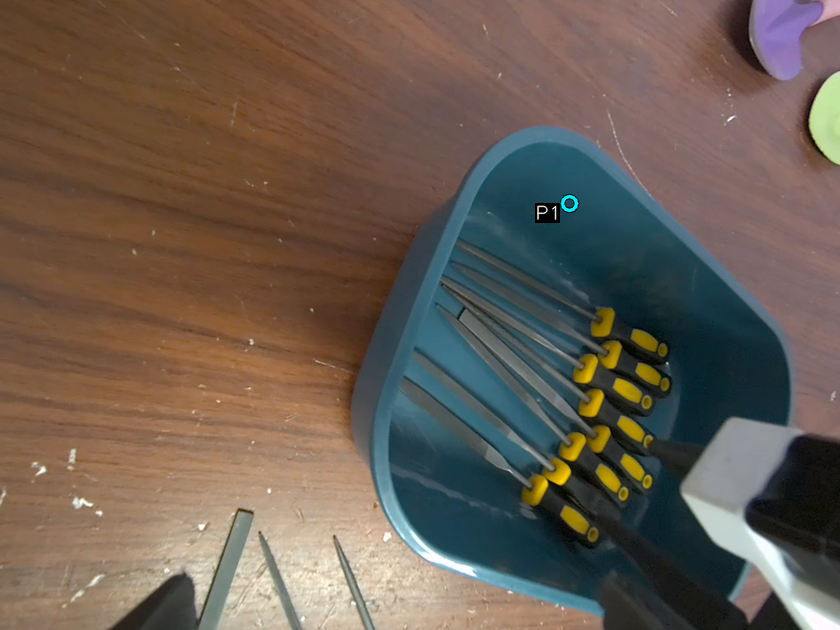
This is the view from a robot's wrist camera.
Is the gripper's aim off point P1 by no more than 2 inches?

No.

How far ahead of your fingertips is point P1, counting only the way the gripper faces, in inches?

Estimated 5.7 inches.

